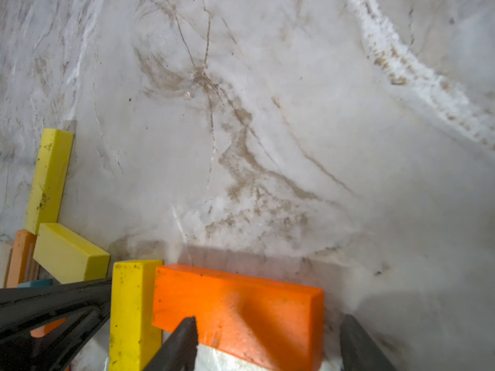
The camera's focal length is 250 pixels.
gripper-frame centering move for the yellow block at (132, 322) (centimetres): left by 8, down by 4
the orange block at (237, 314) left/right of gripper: left
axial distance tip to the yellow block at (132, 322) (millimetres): 30
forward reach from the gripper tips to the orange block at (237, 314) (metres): 0.01
